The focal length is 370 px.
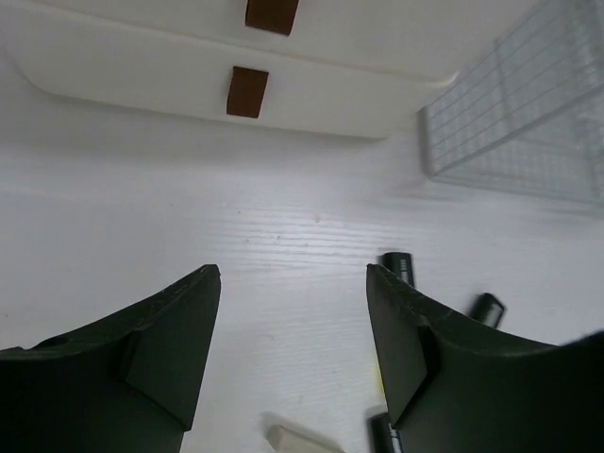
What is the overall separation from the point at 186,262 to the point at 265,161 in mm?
92

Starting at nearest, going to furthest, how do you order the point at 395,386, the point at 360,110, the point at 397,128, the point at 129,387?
the point at 129,387 < the point at 395,386 < the point at 360,110 < the point at 397,128

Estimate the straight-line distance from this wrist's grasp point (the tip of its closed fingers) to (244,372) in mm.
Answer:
119

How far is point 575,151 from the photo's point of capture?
1.248ft

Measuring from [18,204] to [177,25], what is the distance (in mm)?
142

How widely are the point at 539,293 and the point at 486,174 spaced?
11.6 centimetres

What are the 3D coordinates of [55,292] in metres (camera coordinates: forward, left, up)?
(0.213, 0.146, -0.035)

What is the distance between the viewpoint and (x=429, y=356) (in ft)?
0.246

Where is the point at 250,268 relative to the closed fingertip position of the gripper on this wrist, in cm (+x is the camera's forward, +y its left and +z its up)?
(10.2, 3.1, -0.9)

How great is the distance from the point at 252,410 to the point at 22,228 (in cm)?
17.7

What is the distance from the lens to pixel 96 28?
17.8 cm

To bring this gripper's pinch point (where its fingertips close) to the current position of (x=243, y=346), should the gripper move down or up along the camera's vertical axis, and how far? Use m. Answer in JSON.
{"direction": "down", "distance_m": 0.059}

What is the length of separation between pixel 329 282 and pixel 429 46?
0.161 m

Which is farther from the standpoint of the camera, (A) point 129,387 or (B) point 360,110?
(B) point 360,110

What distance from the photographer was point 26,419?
0.053 meters

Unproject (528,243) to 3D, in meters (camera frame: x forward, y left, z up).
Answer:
(0.335, -0.205, -0.011)

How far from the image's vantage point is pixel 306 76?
218mm

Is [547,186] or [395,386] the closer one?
[395,386]

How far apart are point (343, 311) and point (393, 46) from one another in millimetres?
173

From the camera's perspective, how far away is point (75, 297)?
0.216 metres

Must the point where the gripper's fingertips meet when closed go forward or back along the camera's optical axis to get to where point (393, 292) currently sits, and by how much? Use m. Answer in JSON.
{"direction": "back", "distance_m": 0.041}

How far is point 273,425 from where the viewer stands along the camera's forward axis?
0.234 metres

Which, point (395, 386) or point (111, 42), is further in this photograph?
point (111, 42)

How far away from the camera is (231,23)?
17.8 centimetres

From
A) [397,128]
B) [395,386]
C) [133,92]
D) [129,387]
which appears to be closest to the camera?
[129,387]

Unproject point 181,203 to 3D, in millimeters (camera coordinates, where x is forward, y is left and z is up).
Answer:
(246, 82, 19)

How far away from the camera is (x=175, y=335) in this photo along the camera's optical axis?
0.102 meters
